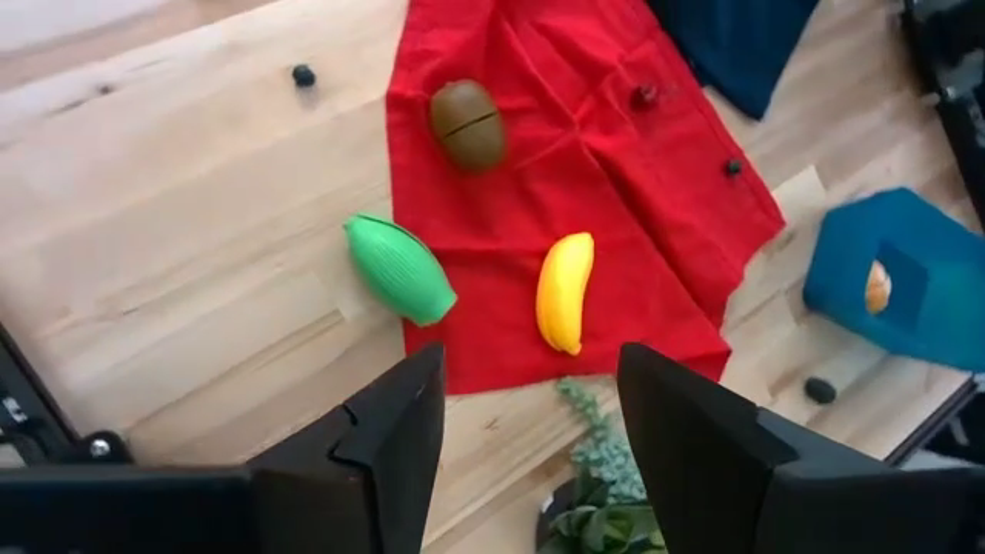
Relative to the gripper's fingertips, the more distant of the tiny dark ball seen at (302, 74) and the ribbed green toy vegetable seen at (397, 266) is the tiny dark ball.
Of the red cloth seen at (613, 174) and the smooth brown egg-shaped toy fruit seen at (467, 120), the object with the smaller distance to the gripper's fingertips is the smooth brown egg-shaped toy fruit.
